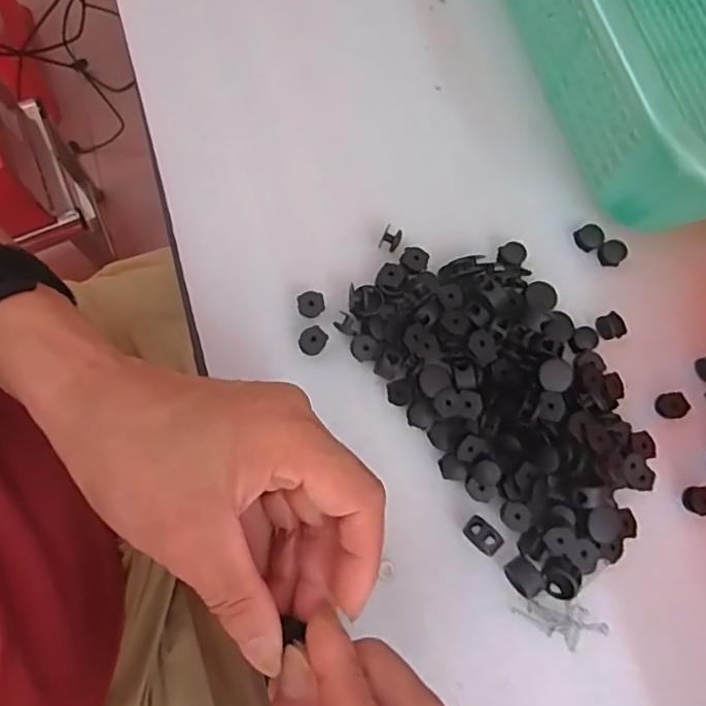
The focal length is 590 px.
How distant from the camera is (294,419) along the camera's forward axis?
8.21 inches

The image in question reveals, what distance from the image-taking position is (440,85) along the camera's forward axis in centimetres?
34.5

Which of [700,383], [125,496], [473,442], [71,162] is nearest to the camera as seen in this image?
[125,496]

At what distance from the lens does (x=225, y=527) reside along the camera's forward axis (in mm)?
212

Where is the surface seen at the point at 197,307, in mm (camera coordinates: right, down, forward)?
(-81, -24, 299)

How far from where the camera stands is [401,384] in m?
0.298

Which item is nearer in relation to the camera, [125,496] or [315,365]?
[125,496]

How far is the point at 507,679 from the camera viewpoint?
0.287 m

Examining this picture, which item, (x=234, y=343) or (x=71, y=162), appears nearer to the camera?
(x=234, y=343)

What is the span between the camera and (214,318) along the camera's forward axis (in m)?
0.299

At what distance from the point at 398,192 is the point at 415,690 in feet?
0.770

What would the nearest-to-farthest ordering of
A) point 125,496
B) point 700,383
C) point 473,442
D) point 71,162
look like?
point 125,496 → point 473,442 → point 700,383 → point 71,162

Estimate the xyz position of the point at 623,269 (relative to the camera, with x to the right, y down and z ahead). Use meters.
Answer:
(0.145, -0.046, 0.329)

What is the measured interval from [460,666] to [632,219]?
240 mm

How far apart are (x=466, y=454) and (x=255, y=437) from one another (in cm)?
12.2

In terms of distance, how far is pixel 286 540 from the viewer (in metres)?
0.247

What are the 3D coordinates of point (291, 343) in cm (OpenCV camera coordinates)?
(-3.2, -0.5, 30.2)

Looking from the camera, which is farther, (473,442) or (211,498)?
(473,442)

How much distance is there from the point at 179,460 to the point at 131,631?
0.836 feet

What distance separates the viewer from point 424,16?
0.352m

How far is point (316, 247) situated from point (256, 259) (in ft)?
0.108

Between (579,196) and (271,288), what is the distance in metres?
0.180

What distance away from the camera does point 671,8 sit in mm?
365
